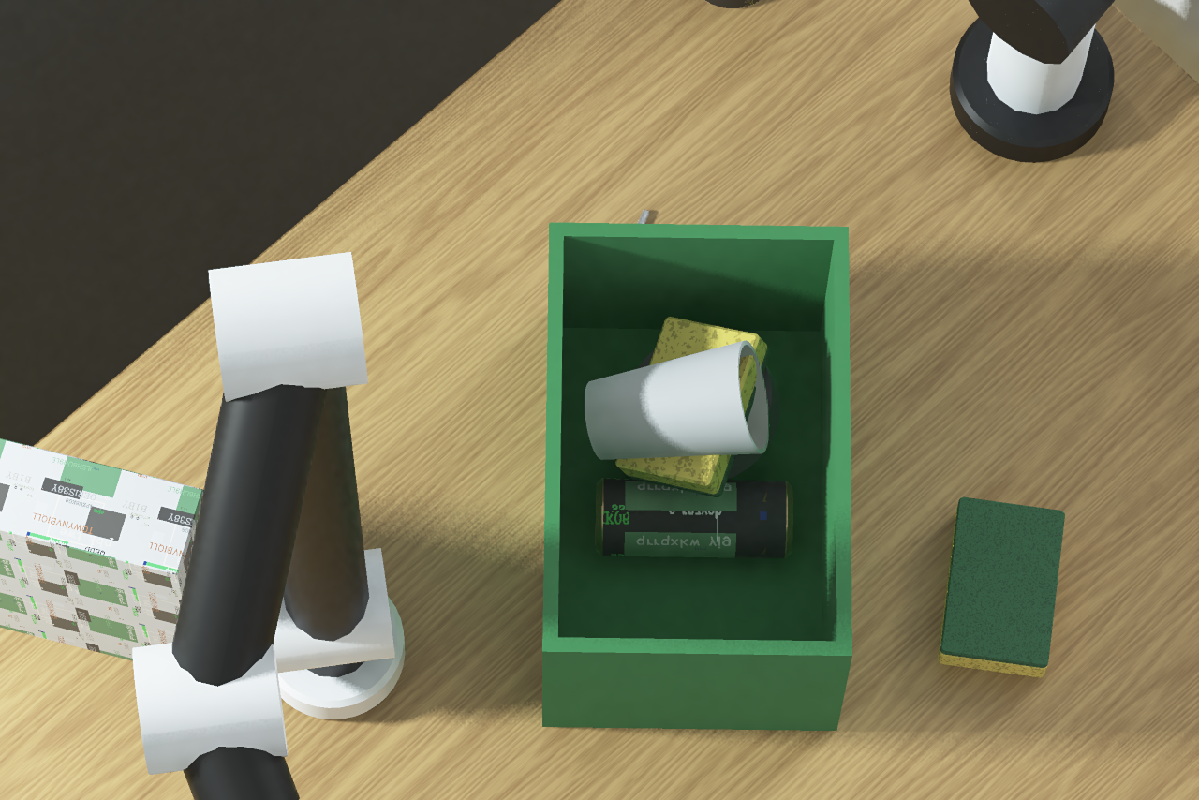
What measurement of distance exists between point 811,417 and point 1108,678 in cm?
27.5

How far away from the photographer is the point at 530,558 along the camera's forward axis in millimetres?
3203

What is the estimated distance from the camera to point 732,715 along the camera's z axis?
10.268 feet

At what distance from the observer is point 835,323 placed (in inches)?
121.40

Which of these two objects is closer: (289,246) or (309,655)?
(309,655)

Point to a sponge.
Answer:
(1001, 587)

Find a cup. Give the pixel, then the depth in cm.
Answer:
(678, 408), 308.8 cm

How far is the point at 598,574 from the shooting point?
319.6 cm

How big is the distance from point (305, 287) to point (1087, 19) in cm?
76.9

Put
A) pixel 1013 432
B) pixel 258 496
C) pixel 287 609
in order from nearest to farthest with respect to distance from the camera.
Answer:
pixel 258 496 < pixel 287 609 < pixel 1013 432

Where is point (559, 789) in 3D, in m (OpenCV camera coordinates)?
(-0.027, 0.263, 3.145)

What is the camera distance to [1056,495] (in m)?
3.22

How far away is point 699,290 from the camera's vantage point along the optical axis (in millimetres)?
3192

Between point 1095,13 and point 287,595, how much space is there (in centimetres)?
66.9

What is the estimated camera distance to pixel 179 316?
4.19 m

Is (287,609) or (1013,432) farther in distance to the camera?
(1013,432)

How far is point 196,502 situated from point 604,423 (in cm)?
29.7

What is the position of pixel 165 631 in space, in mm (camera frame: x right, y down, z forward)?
(-288, 154, 3087)

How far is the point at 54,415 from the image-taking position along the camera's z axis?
4.14 meters
